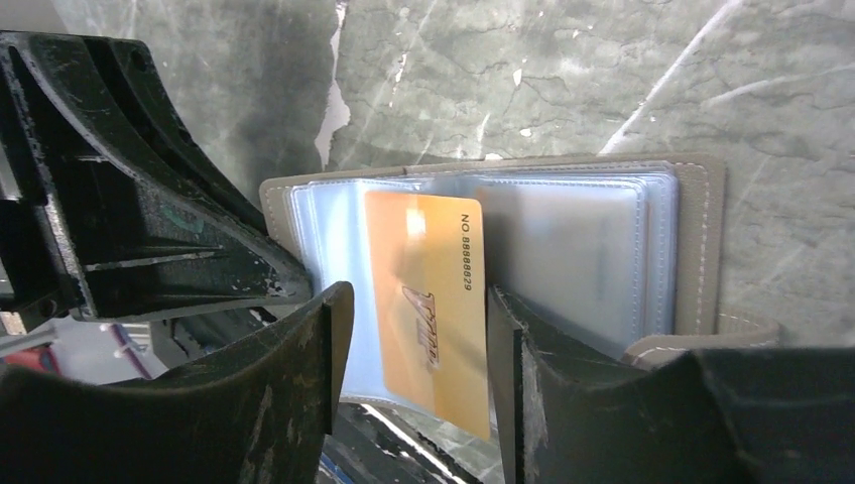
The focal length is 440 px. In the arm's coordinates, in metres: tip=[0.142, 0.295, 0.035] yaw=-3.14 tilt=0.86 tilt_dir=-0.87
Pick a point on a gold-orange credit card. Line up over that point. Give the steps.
Gold-orange credit card: pixel (425, 227)
Where the gripper would land: (430, 289)
Offset right in the picture ≈ -0.003 m
Offset up in the picture ≈ 0.022 m
Picture right, in the arm's axes = (cos(yaw), sin(yaw)) = (cos(-3.14), sin(-3.14)) = (-1.000, -0.002)
Picture up, in the arm's axes = (-sin(yaw), cos(yaw)) = (0.002, -1.000)
Move = offset right × picture right + offset up × picture up = -0.003 × (-1.000, -0.002) + 0.022 × (0.002, -1.000) = (0.003, -0.022) m
Goal = tip + move = (0.142, 0.295) + (0.003, -0.022) = (0.145, 0.273) m
Length of the move = √(0.003² + (-0.022)²) = 0.022 m
Lined up before moving (within 0.02 m)? 0.022 ≥ 0.02, so no
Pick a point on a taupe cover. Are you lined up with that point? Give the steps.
Taupe cover: pixel (711, 327)
Where the gripper would land: (430, 289)
Offset right in the picture ≈ 0.083 m
Offset up in the picture ≈ 0.000 m
Picture right, in the arm's axes = (cos(yaw), sin(yaw)) = (cos(-3.14), sin(-3.14)) = (-1.000, -0.002)
Picture up, in the arm's axes = (-sin(yaw), cos(yaw)) = (0.002, -1.000)
Move = offset right × picture right + offset up × picture up = 0.083 × (-1.000, -0.002) + 0.000 × (0.002, -1.000) = (-0.083, 0.000) m
Goal = tip + move = (0.142, 0.295) + (-0.083, 0.000) = (0.059, 0.295) m
Length of the move = √((-0.083)² + 0.000²) = 0.083 m
Lined up (within 0.02 m)? 0.083 ≥ 0.02, so no
